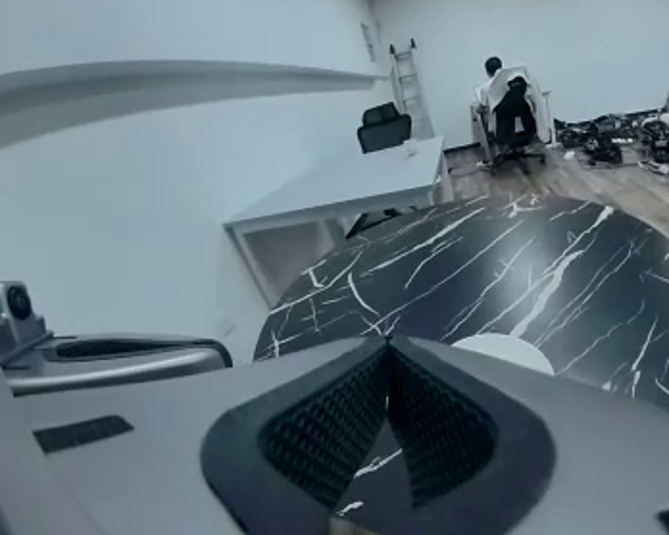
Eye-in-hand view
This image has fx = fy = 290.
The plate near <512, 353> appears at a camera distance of 336 mm.
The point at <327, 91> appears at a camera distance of 2313 mm.
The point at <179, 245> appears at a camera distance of 1195 mm.
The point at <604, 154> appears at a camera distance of 1970 mm.
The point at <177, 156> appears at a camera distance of 1160 mm.
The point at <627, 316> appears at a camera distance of 282 mm.
